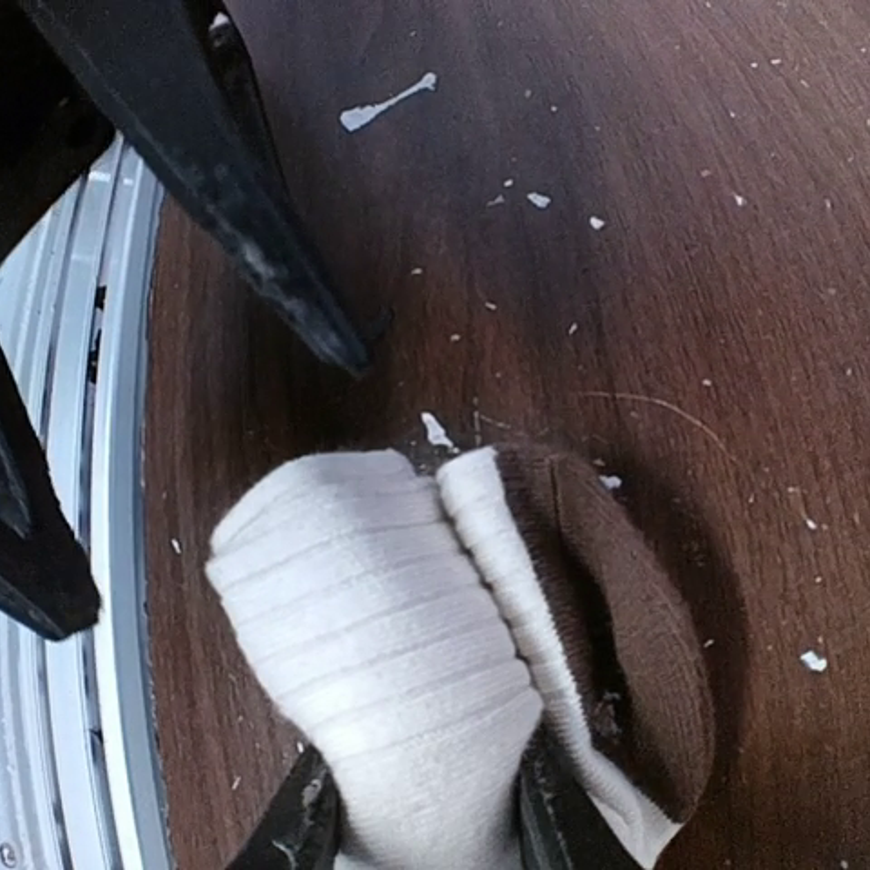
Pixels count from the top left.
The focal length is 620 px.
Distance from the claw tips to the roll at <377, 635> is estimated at 3.3 centimeters.
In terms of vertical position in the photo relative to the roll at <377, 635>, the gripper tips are further down.
